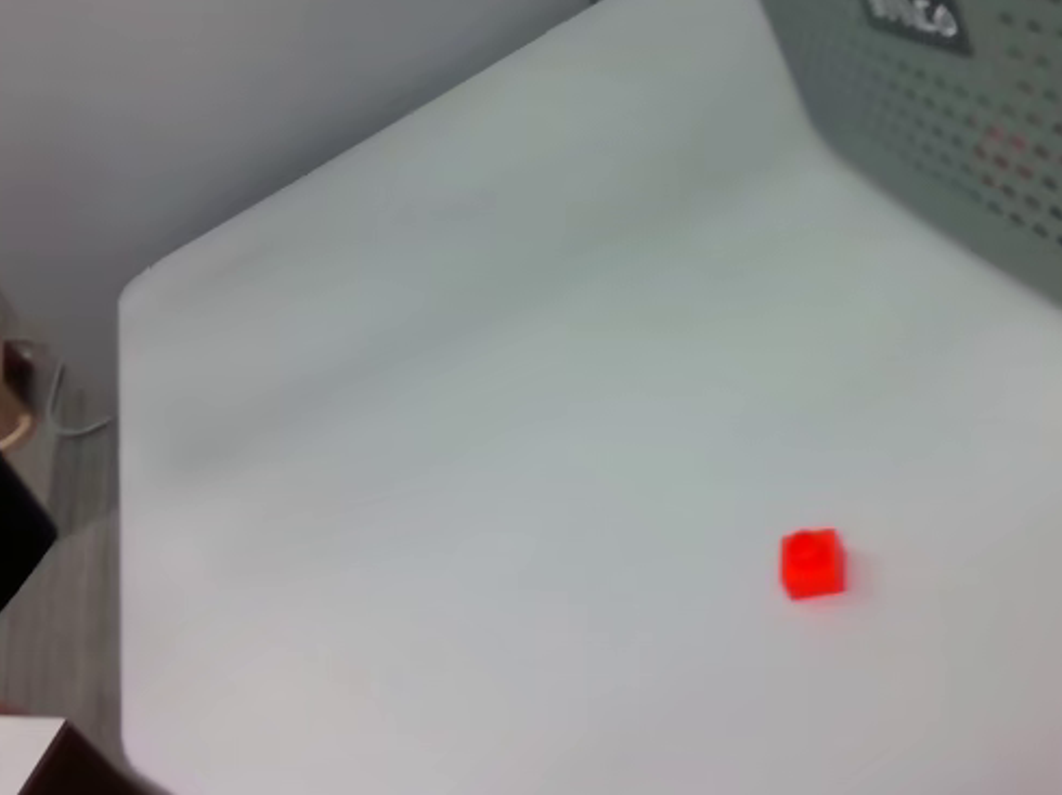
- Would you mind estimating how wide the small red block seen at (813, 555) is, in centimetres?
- Around 1.7 centimetres, I'd say.
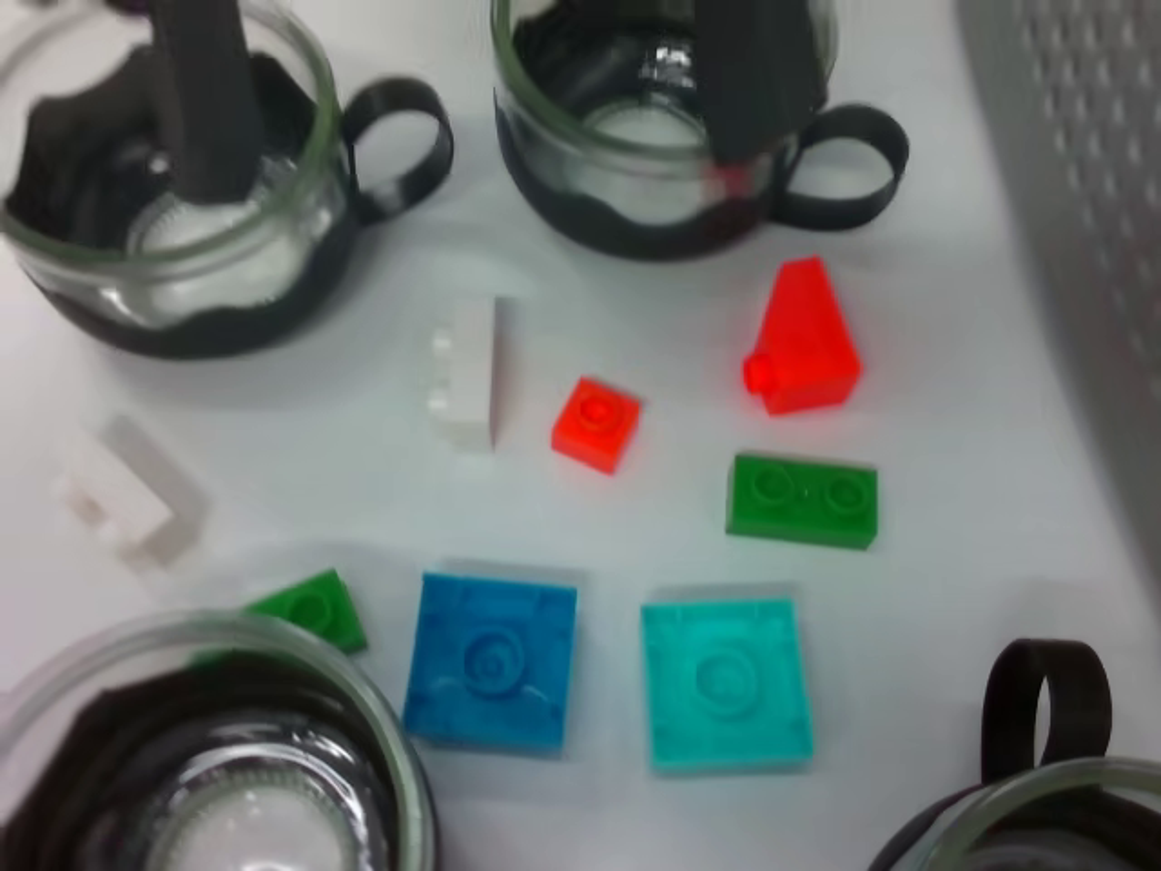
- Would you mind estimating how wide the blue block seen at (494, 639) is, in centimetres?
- Around 3.1 centimetres, I'd say.
